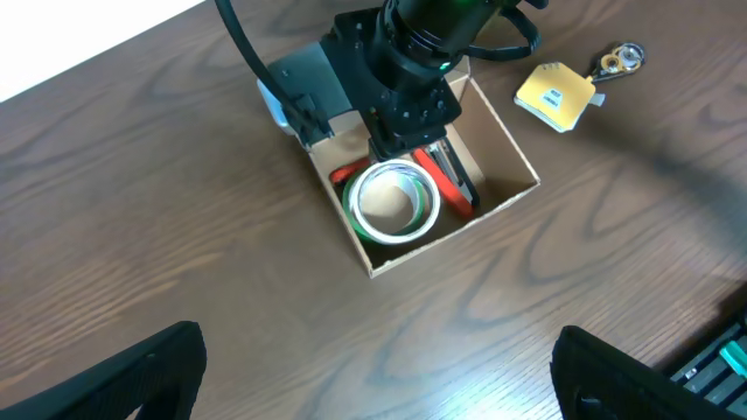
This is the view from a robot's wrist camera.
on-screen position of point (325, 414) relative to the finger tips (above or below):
Below.
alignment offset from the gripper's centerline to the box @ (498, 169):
Right 140 millimetres, down 75 millimetres.
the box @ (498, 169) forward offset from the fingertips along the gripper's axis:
337 millimetres.
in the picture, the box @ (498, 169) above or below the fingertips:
Above.
